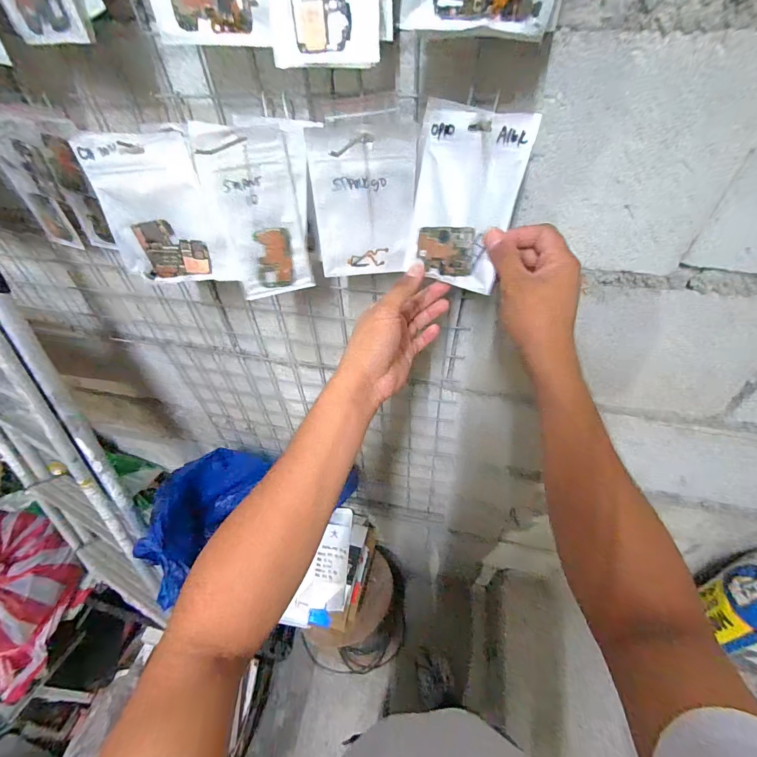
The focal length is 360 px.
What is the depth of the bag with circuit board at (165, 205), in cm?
39.8
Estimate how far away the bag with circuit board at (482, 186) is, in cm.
36.3
